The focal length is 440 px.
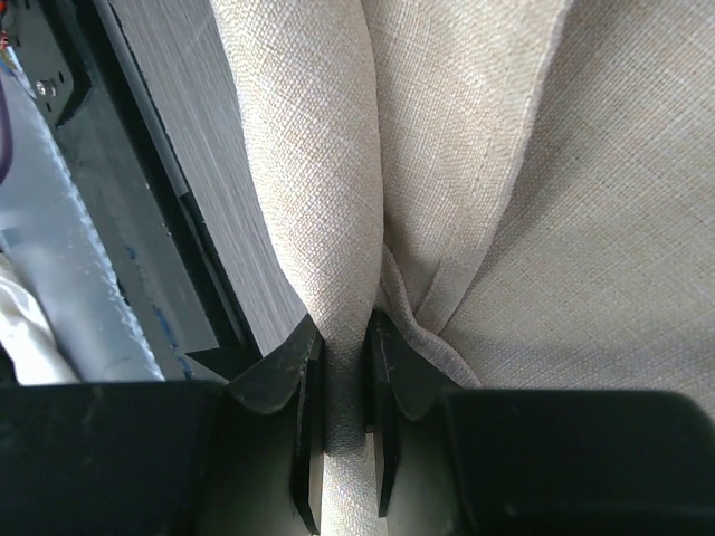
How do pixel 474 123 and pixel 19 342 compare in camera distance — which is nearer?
pixel 474 123

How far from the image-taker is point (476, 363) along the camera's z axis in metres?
0.130

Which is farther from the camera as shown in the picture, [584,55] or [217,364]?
[217,364]

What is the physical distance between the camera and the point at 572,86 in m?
0.088

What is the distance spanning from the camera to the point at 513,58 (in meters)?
0.088

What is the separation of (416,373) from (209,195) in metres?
0.148

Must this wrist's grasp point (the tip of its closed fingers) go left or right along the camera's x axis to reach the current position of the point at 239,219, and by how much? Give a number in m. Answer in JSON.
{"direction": "left", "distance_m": 0.050}

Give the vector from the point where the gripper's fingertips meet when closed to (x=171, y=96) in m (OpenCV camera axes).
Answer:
(-0.081, -0.094, 0.044)

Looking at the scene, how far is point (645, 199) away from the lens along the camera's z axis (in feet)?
0.291

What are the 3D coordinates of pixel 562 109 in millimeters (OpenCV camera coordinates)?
(42, -33, 90)

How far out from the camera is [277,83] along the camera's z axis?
9.8cm

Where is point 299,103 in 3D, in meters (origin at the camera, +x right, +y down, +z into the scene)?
(-0.013, -0.037, 0.098)

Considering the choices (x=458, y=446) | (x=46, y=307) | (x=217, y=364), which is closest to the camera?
(x=458, y=446)

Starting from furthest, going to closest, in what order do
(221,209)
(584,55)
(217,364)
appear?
(217,364) > (221,209) > (584,55)

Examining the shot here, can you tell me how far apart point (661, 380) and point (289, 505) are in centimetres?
8.7

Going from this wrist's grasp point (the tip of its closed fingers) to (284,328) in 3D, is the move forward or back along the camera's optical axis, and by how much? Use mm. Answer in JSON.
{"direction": "forward", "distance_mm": 51}

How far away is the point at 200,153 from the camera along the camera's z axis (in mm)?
194

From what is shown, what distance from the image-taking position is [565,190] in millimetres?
96

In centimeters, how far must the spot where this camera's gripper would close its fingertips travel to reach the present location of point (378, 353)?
4.7

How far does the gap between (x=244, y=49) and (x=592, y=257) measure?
0.092 meters

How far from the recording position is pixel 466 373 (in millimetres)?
129

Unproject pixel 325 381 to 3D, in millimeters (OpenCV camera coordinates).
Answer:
(-8, 28, 107)

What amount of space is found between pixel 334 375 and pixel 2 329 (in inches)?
24.15

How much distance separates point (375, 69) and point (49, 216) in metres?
0.380

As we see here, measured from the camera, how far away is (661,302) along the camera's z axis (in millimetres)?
94

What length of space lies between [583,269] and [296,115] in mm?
75
